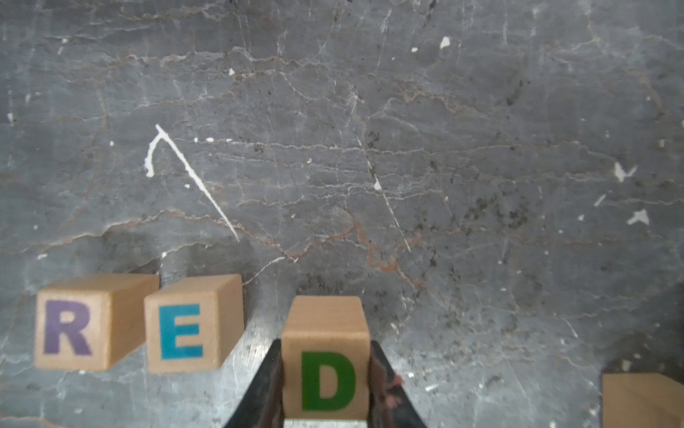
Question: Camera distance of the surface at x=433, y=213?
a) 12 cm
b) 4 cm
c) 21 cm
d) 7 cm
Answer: a

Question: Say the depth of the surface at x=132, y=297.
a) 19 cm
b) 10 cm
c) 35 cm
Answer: b

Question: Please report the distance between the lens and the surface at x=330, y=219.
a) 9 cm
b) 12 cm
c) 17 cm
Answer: b

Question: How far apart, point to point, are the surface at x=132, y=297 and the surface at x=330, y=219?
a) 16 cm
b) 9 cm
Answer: b

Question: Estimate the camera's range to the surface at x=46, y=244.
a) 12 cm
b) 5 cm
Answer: a

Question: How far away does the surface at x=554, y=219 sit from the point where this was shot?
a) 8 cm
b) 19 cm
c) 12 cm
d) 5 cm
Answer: c

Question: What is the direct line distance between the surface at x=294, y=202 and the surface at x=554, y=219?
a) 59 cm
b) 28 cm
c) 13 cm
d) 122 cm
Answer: c

